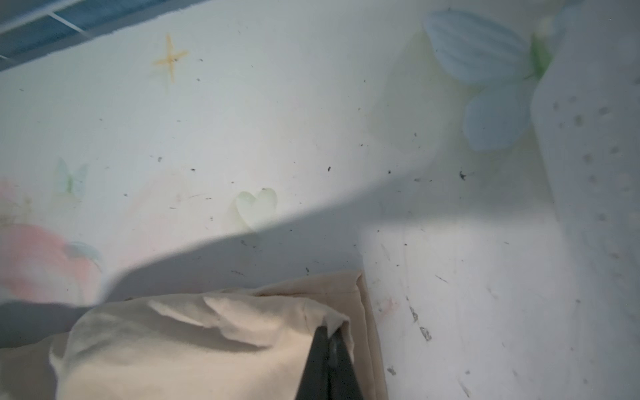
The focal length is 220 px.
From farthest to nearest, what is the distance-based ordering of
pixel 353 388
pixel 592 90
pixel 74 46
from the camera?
pixel 74 46, pixel 592 90, pixel 353 388

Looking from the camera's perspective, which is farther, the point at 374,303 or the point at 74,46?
the point at 74,46

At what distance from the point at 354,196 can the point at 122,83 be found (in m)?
0.221

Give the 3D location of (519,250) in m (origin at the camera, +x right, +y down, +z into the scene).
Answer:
(0.110, 0.023, 0.128)

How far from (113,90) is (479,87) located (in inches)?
11.25

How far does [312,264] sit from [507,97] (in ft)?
0.497

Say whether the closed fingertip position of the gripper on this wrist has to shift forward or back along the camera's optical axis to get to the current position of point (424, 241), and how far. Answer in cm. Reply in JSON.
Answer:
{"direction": "forward", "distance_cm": 4.6}

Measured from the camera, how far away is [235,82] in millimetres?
169

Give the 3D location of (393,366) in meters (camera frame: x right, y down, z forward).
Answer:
(0.044, 0.096, 0.146)

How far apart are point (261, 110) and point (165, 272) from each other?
147 mm

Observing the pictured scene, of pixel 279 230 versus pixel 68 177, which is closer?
pixel 279 230

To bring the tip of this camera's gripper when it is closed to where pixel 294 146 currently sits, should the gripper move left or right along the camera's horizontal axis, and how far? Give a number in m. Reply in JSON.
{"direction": "left", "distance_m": 0.021}

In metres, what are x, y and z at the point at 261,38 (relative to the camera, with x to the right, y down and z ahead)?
(-0.047, -0.116, 0.164)

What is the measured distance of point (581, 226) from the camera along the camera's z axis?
12.1 centimetres

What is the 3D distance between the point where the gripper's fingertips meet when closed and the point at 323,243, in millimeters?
67

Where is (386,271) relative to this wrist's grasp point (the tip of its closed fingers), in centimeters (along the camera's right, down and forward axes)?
(4.0, -1.2, 5.1)

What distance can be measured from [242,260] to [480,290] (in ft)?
0.521

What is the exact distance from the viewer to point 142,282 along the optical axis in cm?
19.3

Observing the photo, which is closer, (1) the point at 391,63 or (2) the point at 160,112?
(1) the point at 391,63

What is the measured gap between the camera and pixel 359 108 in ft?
0.487

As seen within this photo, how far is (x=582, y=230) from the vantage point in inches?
4.75

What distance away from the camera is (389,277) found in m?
0.145

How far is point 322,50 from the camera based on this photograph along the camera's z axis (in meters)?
0.154

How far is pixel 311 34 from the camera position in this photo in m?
0.155

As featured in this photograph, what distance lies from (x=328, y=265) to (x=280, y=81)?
127 millimetres

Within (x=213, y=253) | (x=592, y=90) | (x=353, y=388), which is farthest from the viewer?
(x=213, y=253)

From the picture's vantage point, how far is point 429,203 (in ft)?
0.456
